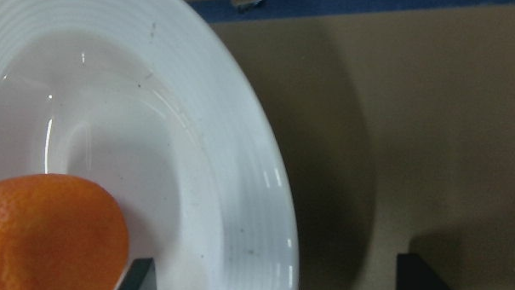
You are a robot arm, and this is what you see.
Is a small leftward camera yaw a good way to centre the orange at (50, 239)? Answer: yes
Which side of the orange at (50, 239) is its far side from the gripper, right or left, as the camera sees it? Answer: left
